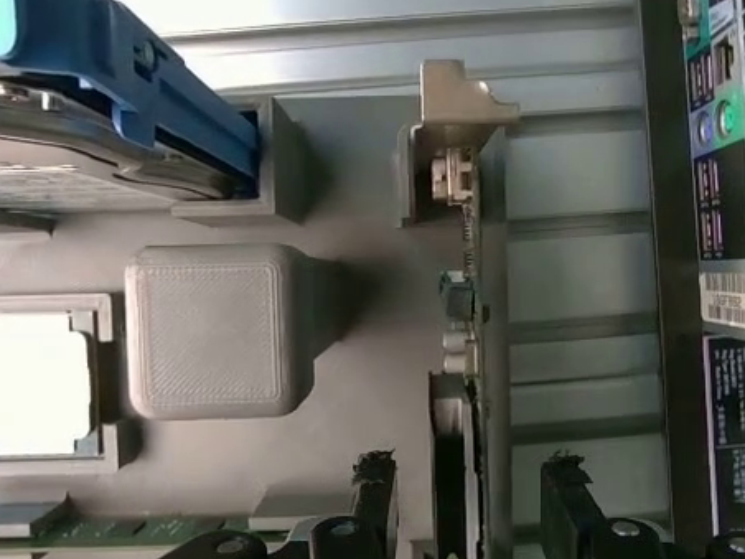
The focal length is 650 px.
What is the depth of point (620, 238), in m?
0.25
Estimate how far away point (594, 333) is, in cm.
25.2
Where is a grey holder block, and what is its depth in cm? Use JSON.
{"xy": [231, 322], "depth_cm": 10.5}
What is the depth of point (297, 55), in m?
0.25
